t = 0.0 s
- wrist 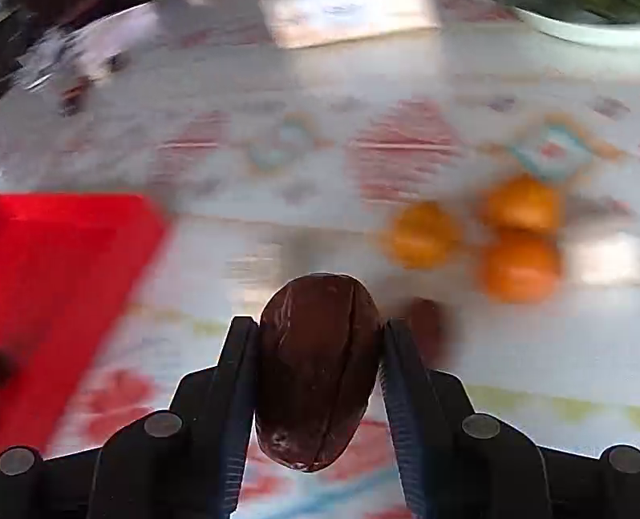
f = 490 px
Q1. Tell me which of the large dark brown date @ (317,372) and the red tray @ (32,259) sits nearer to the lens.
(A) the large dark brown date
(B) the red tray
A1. A

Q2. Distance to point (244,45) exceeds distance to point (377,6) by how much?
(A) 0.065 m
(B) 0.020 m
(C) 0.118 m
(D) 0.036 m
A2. C

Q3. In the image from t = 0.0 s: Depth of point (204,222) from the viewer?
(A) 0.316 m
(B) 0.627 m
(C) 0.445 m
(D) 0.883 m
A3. A

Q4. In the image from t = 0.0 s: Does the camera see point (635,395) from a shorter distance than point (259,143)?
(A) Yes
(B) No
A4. A

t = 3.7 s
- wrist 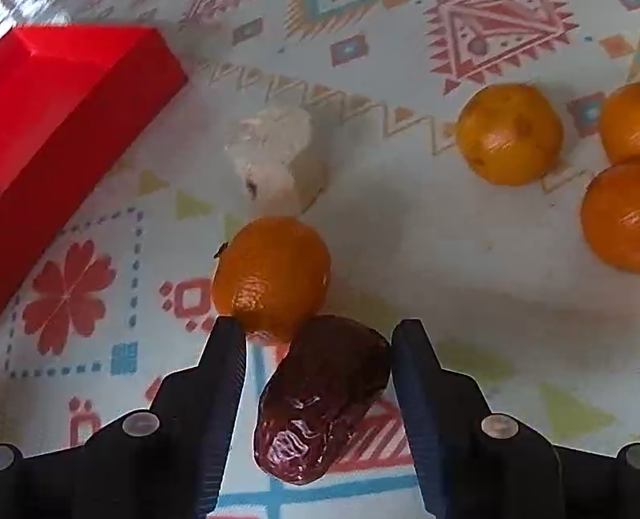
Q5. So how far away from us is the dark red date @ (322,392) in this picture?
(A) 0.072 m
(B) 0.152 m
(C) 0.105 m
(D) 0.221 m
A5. C

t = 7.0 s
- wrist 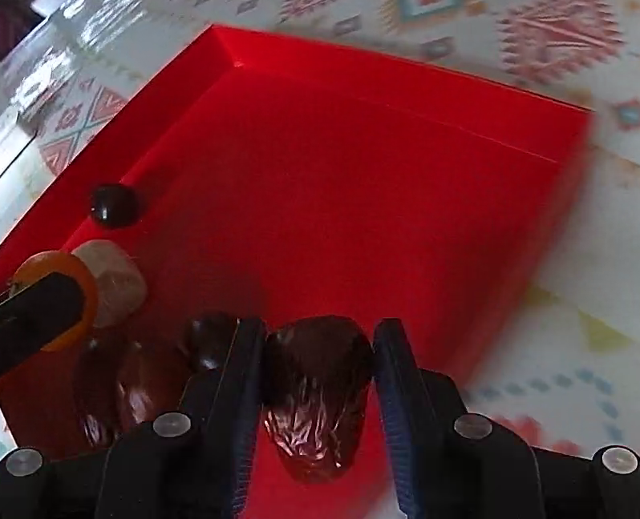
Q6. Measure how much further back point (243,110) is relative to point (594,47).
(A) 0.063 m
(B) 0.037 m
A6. A

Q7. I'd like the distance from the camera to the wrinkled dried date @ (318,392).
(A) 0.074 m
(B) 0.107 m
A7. B

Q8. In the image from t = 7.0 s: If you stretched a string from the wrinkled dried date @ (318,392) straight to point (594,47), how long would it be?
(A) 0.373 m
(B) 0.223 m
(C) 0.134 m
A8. B

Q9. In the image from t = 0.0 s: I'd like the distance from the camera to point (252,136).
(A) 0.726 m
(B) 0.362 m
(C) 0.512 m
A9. B

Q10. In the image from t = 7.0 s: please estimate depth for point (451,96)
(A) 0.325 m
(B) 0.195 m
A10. B

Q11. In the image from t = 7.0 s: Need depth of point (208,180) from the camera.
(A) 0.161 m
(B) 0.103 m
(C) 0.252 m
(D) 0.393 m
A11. C

